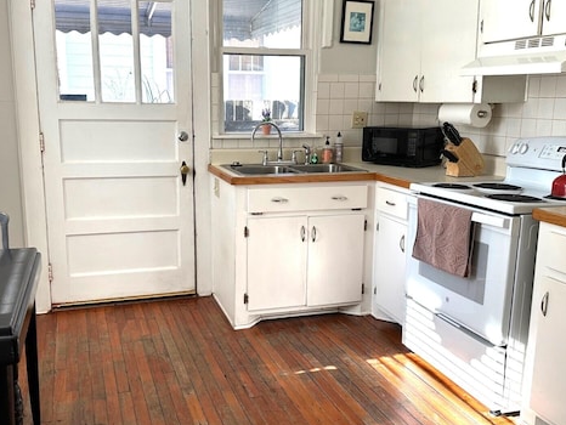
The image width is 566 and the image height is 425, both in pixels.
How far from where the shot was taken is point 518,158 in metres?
2.96

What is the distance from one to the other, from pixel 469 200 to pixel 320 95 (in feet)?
5.40

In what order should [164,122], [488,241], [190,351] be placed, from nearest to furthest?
[488,241], [190,351], [164,122]

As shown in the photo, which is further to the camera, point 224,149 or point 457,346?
point 224,149

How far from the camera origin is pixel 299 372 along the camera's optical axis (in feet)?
9.22

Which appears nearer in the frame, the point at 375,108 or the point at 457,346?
the point at 457,346

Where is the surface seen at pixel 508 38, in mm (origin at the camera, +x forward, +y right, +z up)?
(2762, 1081, 838)

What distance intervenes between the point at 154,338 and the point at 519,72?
229cm

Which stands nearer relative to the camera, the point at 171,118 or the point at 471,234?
the point at 471,234

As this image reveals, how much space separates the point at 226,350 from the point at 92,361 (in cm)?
69

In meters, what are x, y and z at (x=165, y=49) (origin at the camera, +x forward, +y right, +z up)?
(3.52, -0.74, 1.02)

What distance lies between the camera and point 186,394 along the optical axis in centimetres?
257

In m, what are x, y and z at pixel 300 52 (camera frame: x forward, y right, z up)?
(3.82, 0.12, 1.08)

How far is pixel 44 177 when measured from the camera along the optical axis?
341 cm

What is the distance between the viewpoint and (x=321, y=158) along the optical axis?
12.6ft

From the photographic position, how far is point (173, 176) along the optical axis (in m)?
3.68

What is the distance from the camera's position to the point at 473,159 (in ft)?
10.6

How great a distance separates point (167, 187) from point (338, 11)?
1.63 m

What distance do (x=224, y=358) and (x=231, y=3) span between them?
88.7 inches

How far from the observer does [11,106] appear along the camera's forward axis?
3.26m

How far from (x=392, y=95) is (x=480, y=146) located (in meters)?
0.67

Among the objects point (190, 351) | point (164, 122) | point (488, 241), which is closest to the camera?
point (488, 241)

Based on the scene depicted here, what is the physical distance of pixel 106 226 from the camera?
11.8ft
